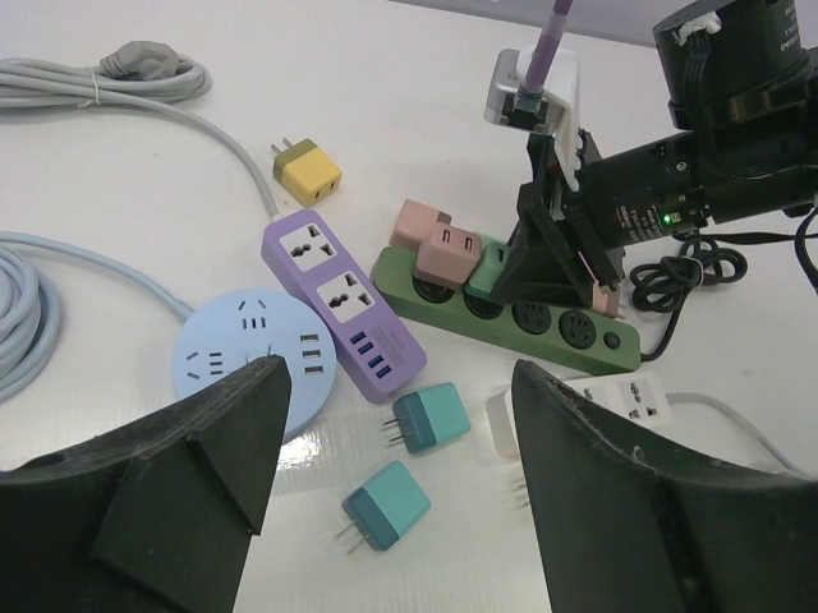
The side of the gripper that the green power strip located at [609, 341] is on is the right.
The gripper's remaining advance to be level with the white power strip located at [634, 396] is 13.0 centimetres.
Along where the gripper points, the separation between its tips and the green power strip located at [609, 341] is 17.6 centimetres.
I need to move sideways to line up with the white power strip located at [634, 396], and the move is 18.9 centimetres right.
